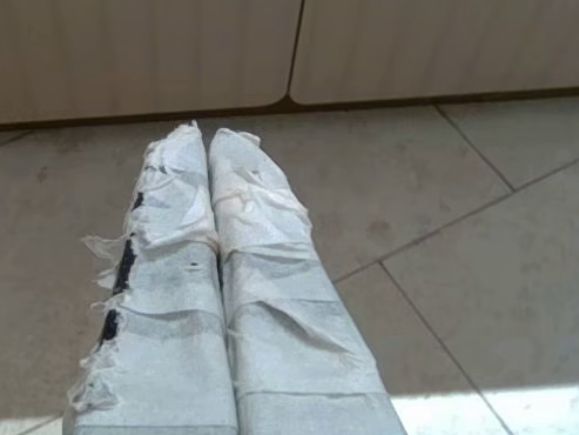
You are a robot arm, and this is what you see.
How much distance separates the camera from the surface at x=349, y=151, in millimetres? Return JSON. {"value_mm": 924}
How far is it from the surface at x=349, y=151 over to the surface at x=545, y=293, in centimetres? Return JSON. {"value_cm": 25.7}
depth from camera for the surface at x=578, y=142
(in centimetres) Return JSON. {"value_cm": 96.8}
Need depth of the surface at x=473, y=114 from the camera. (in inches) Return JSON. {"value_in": 38.3}
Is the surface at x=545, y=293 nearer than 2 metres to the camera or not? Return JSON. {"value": true}
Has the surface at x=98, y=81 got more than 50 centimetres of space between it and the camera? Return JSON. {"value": true}
